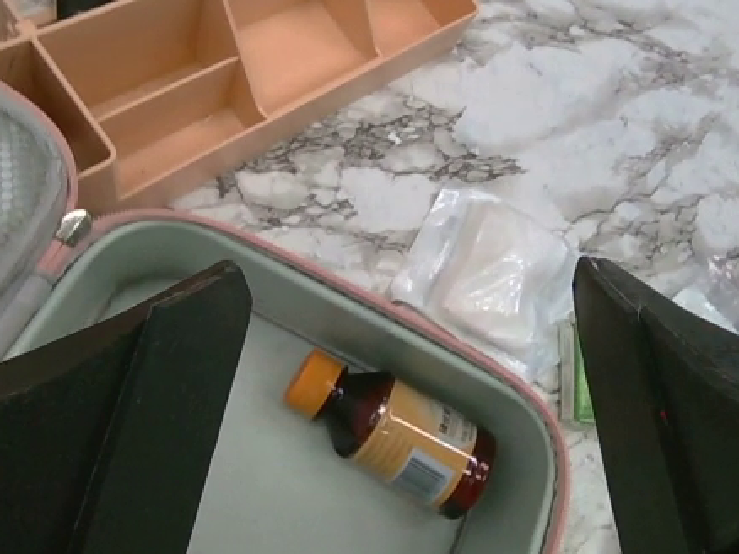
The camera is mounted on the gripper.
### The bottle at (414, 443) less wide than 6 centimetres?
A) No B) Yes
B

### how long the bottle at (414, 443) in real life
A) 48 centimetres B) 22 centimetres C) 105 centimetres D) 10 centimetres
D

### I'd like to know the distance between the peach organizer at (152, 63) and the bottle at (414, 443).
A) 23 centimetres B) 12 centimetres
A

### Depth of the peach organizer at (152, 63) from the viewer?
A) 34 centimetres B) 10 centimetres C) 18 centimetres
A

### What's the distance to the bottle at (414, 443) from the camera position?
A) 6 centimetres B) 18 centimetres C) 10 centimetres D) 30 centimetres
D

